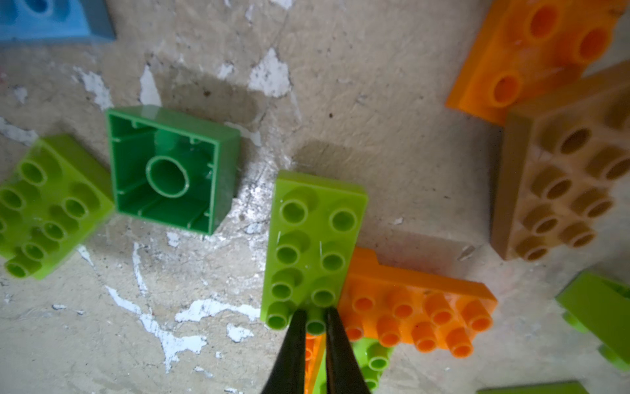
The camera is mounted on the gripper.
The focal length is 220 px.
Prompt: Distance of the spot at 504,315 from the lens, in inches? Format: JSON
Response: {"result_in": 4.7}

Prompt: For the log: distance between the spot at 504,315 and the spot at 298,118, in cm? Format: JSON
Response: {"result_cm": 14.5}

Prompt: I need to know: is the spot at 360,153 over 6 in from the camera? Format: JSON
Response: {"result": false}

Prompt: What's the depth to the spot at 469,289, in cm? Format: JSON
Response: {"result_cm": 9.1}

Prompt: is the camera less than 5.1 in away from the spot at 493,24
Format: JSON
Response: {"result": true}

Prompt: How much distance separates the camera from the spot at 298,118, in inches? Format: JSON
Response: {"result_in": 3.3}

